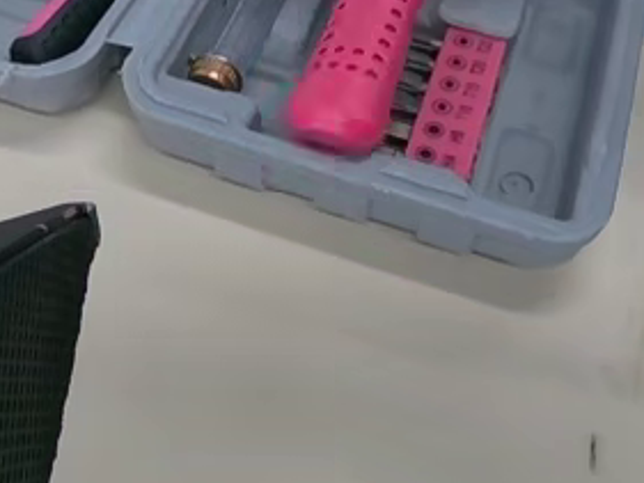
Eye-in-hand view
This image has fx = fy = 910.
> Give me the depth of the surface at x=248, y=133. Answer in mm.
206
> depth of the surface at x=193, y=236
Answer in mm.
220
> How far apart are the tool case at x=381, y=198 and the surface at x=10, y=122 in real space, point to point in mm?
100
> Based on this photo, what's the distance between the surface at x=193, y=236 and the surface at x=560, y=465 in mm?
99
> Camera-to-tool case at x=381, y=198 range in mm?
205
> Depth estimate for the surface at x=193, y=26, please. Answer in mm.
226
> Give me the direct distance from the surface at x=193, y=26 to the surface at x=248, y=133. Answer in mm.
39
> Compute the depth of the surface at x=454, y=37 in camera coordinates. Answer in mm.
230
